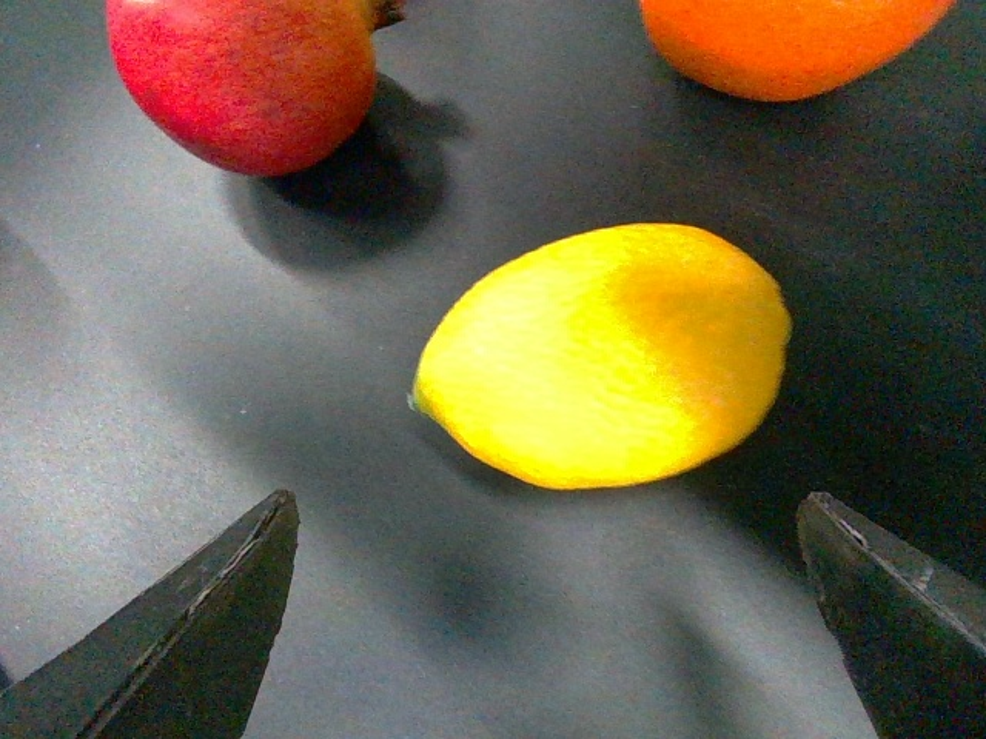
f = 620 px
In the pointing direction, the distance still to close between the jaws and the red fruit is 0.10 m.
In the tool frame, the lemon is offset from the fingertips by 0.01 m right, 0.01 m up and 0.03 m forward.
For the fingers to line up with the red fruit, the hand should shift 0.07 m left.
The fingertips would come level with the black shelf tray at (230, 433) after a forward move of 0.08 m.
Compared with the jaws, the black shelf tray is off to the left.
Measured from the fingertips in the gripper frame, the orange lies 0.07 m right, 0.07 m up and 0.10 m forward.
